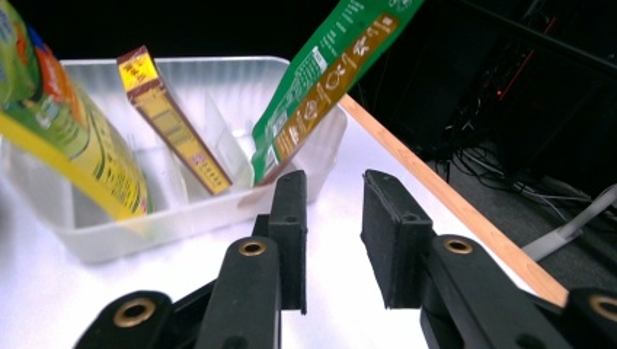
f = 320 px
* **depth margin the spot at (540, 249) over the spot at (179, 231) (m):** 1.080
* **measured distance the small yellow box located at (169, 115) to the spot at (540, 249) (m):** 1.586
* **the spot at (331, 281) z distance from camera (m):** 0.262
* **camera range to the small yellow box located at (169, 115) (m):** 0.220
